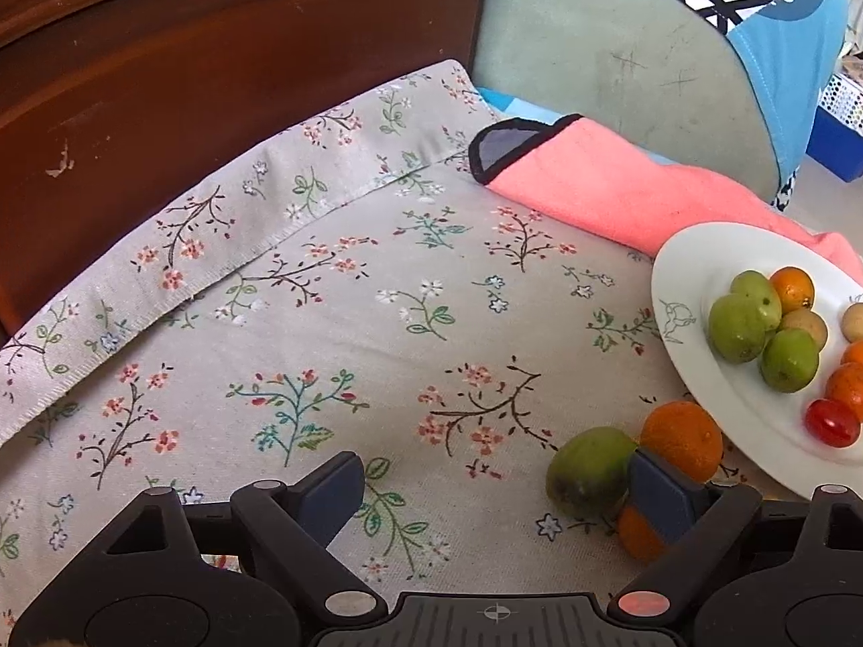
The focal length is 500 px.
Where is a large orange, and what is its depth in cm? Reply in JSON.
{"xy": [678, 432], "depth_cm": 16.9}
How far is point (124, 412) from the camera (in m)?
0.164
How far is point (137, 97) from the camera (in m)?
0.168
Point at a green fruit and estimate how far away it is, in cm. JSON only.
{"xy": [589, 468], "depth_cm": 15.9}
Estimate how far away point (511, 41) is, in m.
0.412
